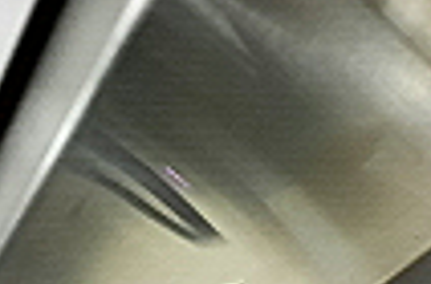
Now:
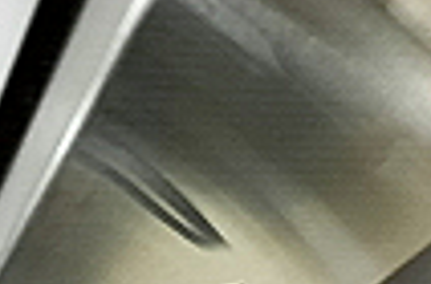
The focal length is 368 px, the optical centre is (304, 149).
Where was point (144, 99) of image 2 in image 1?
[146, 105]
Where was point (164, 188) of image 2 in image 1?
[160, 190]
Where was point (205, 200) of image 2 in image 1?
[201, 200]
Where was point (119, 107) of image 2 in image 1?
[121, 114]
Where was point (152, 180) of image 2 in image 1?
[153, 184]
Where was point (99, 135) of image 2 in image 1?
[100, 143]
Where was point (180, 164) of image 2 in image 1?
[182, 167]
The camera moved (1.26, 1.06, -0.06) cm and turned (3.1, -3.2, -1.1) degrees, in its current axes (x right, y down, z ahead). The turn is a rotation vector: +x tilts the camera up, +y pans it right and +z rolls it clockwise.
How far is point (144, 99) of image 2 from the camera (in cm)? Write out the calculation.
In image 1: (146, 105)
Lens distortion: small
With the camera's turn undone = (146, 105) rotated by (-3.1, 3.2, 1.1) degrees = (171, 123)
Shift in x = 171 − 144 = 27 px
Pixels from centre = 171 − 304 = -133 px
Depth = (focal length × move right − pixels from centre × move ahead) ÷ shift = (368 × 1.26 − (-133) × (-0.06)) ÷ 27 = (463.68 − 7.98) ÷ 27 = 455.7 ÷ 27 = 16.9 cm
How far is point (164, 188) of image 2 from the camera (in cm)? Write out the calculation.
In image 1: (160, 190)
Lens distortion: small
With the camera's turn undone = (160, 190) rotated by (-3.1, 3.2, 1.1) degrees = (181, 207)
Shift in y = 207 − 188 = 19 px
Pixels from centre = 207 − 149 = 58 px
Depth = (focal length × move down − pixels from centre × move ahead) ÷ shift = (368 × 1.06 − 58 × (-0.06)) ÷ 19 = (390.08 − (-3.48)) ÷ 19 = 393.56 ÷ 19 = 20.7 cm
